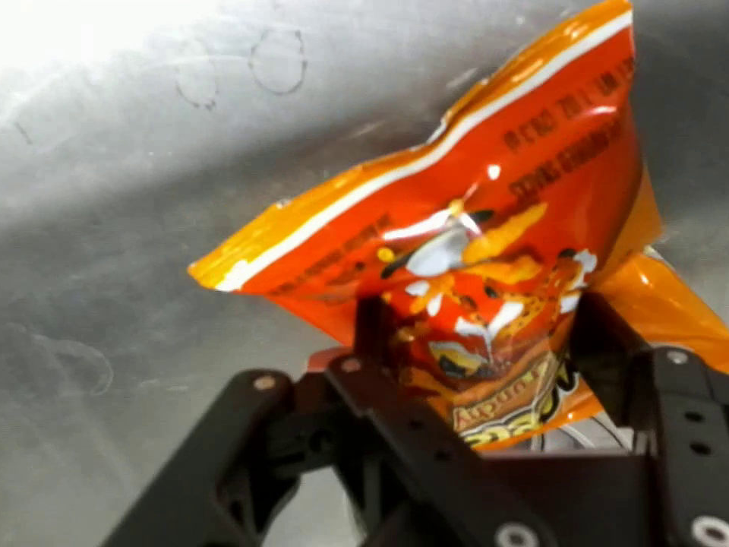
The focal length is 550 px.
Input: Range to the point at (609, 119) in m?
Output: 0.112 m
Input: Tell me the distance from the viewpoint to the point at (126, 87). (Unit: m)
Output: 0.155 m
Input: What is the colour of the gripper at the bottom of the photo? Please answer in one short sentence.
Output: The gripper is black.
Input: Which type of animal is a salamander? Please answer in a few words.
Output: It is an amphibian
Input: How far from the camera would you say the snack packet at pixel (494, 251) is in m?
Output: 0.126 m
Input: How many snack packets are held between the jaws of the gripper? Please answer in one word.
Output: One
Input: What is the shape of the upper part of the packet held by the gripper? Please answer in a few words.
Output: Roughly triangular, with pointed corners
